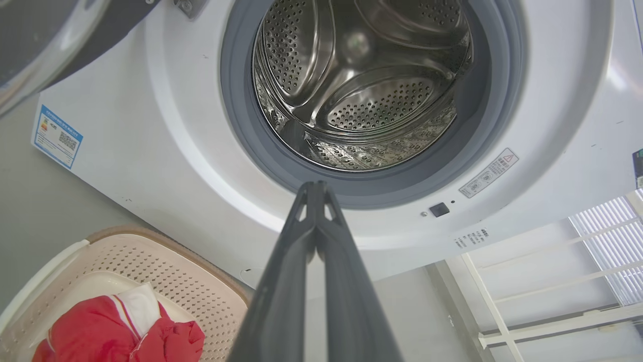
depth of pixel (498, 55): 10 in
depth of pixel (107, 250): 15 in
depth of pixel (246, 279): 22 in
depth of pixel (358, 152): 28 in
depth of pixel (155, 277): 17 in
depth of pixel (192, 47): 11 in
